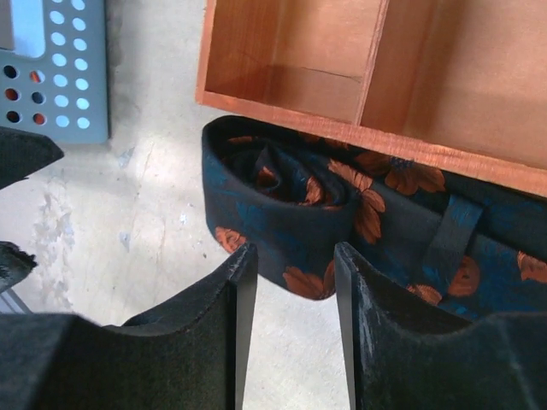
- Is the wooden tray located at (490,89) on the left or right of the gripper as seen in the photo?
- Right.
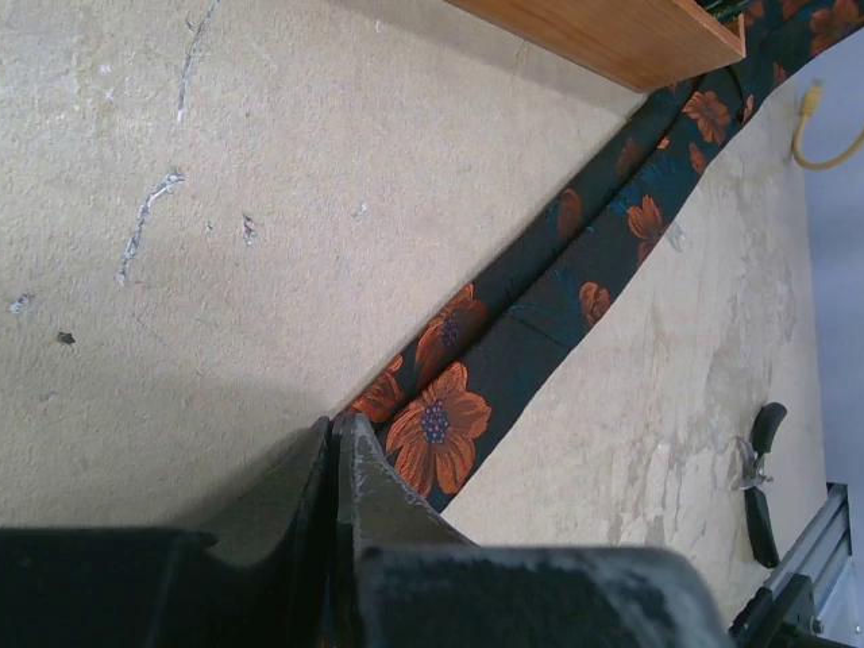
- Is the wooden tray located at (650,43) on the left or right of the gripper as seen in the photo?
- Right.
